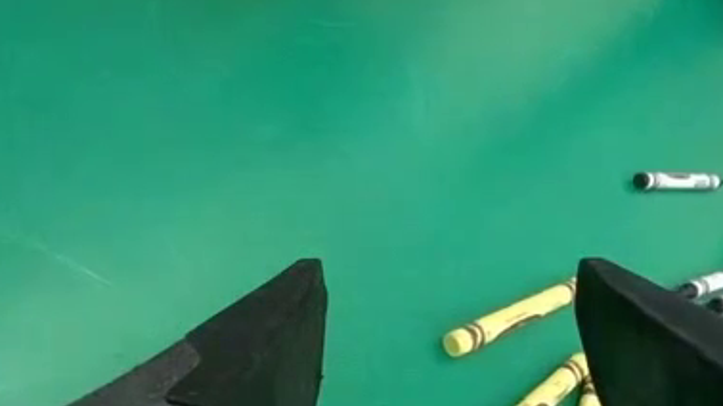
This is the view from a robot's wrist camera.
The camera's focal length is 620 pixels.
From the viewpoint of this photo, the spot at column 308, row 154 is 22.0 cm away.
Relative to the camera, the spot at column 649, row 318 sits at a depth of 7.9 cm.
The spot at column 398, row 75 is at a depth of 26.9 cm.
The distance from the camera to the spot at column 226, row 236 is 18.7 cm.
